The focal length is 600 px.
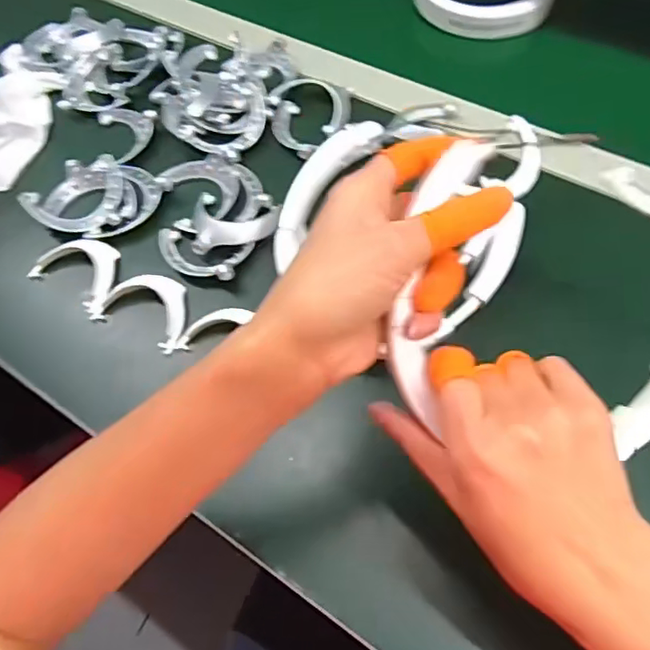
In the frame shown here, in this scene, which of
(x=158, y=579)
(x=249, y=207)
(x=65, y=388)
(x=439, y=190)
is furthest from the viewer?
(x=158, y=579)

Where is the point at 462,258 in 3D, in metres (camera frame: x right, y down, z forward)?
(0.094, -0.046, 0.404)

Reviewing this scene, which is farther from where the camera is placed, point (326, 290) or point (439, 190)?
point (439, 190)

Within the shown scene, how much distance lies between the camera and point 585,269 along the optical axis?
40.2 centimetres

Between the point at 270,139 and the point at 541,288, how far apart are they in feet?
0.83

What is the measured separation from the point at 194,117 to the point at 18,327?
0.34m

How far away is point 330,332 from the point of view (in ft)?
0.78

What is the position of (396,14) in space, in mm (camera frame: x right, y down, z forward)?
(75, -324, 595)

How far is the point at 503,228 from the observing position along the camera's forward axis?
0.39 m

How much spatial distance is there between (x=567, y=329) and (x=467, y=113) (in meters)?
0.20

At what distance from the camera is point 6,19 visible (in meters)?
1.09

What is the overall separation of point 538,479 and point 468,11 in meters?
0.48

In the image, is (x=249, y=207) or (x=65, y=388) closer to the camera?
(x=249, y=207)

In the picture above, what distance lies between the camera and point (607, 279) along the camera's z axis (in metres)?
0.39

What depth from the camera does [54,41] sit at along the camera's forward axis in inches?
23.21

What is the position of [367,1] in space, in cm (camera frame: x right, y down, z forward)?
(4.6, -34.4, 60.4)

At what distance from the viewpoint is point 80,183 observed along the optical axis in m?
0.49

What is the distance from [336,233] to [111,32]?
480 millimetres

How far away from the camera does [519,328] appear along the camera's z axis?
411 mm

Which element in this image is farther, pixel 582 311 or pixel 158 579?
pixel 158 579

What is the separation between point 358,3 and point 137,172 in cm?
30.8

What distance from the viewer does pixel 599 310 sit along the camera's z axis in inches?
15.53

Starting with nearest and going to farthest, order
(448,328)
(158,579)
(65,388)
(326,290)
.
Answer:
(326,290) → (448,328) → (65,388) → (158,579)
